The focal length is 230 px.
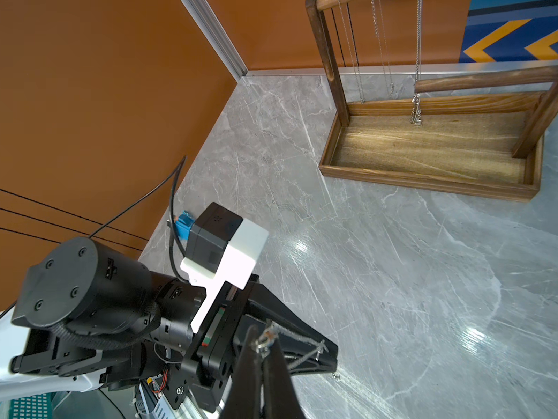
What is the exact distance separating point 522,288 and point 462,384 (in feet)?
0.449

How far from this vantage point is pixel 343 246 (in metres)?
0.441

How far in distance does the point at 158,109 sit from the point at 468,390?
2.698ft

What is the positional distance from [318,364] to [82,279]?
0.605ft

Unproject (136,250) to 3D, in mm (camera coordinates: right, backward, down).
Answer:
(-454, -718, 122)

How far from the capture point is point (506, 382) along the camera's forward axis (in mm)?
304

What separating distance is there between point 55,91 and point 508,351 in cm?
88.1

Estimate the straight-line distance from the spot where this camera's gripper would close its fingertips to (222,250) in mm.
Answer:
60

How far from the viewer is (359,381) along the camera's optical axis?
1.183ft

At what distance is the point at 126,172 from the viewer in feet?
2.060

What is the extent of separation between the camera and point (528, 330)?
31.2cm

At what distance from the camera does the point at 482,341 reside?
0.324 m

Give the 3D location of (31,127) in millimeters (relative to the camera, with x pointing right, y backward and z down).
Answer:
(-530, -459, -164)

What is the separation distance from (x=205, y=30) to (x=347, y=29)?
1.393 ft

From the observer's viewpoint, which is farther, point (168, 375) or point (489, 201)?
point (168, 375)

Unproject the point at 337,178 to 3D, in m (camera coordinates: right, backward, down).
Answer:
(0.119, -0.496, -0.061)

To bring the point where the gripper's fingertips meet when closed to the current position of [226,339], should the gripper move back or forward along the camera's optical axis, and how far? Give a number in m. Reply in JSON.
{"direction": "forward", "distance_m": 0.075}

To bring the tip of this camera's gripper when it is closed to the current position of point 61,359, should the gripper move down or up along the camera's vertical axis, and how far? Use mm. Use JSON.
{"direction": "down", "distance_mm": 79}

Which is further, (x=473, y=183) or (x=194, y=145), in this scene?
(x=194, y=145)

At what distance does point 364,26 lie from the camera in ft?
1.695

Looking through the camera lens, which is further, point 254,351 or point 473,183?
point 473,183

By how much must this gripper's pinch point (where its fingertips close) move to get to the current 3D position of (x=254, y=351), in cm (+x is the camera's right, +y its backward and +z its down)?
(-0.2, 1.7, -0.5)

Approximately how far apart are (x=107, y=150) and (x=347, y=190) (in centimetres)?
60.2

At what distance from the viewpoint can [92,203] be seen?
58.7 centimetres

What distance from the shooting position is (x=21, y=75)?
0.426 m

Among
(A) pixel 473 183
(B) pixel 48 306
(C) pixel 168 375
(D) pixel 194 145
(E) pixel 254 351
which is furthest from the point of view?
(D) pixel 194 145

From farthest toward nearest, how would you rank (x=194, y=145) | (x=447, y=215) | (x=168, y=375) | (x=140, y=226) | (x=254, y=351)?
(x=194, y=145)
(x=140, y=226)
(x=168, y=375)
(x=447, y=215)
(x=254, y=351)
